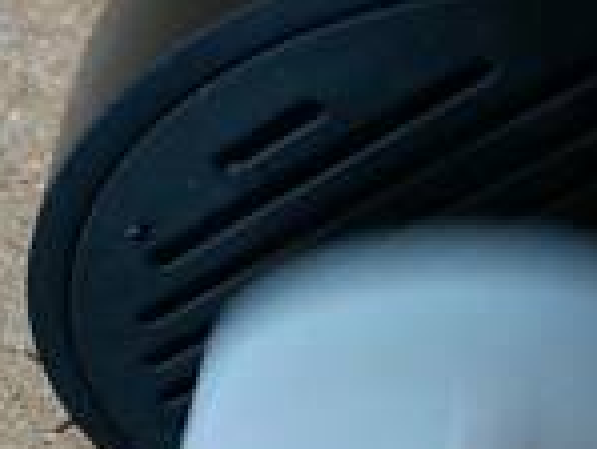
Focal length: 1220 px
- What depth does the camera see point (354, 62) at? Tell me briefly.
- The depth of point (354, 62) is 4.8 inches.
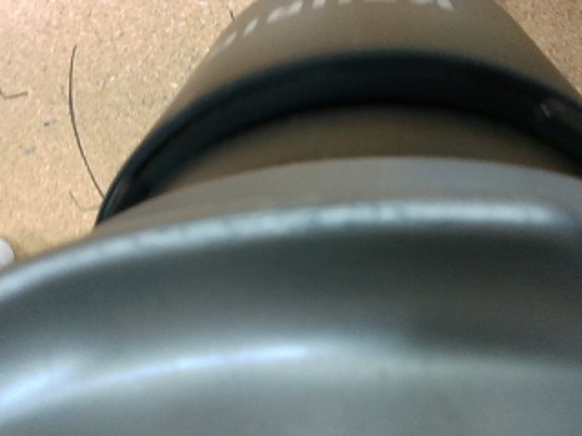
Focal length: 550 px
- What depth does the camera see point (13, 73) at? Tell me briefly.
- The depth of point (13, 73) is 15.4 inches.
